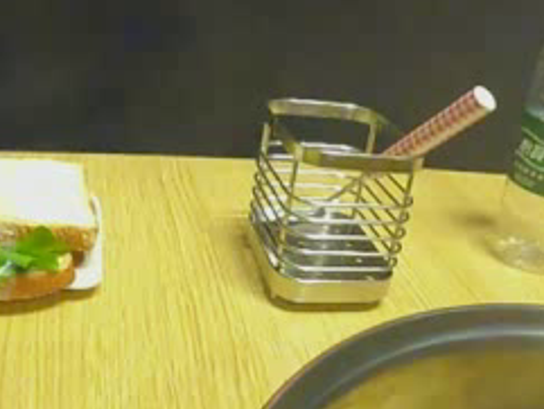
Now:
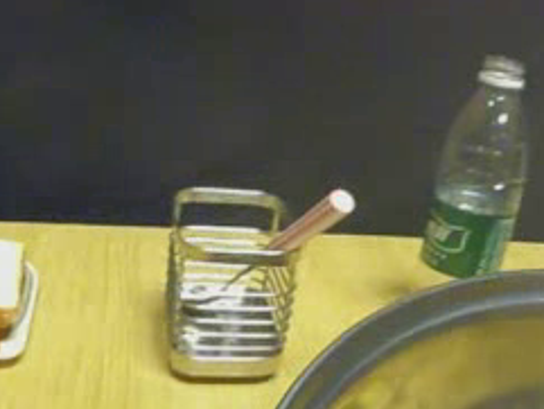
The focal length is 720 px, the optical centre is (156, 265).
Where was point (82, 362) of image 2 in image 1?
[167, 294]
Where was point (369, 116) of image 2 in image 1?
[424, 48]
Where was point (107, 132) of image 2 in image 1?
[146, 62]
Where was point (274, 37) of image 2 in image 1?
out of view
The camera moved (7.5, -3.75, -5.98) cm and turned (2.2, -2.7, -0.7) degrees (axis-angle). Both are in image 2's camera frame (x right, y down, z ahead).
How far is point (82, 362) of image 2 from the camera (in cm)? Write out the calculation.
Match in image 1: (167, 294)
Lens distortion: too large to triangulate
Depth by eye ~ 46.4 cm
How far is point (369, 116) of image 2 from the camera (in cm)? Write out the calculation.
Match in image 1: (424, 48)
Lens distortion: too large to triangulate
Depth by eye ~ 71.0 cm
